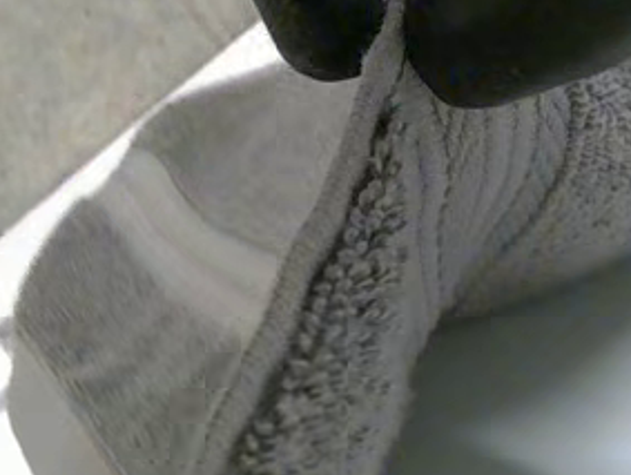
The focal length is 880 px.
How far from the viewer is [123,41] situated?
65.7 cm

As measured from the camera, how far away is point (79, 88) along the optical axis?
644 mm

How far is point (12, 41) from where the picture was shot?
61.6cm

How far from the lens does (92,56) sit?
646 mm

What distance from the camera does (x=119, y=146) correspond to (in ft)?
2.110

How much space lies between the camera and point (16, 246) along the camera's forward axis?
590mm

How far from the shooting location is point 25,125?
62.8 centimetres
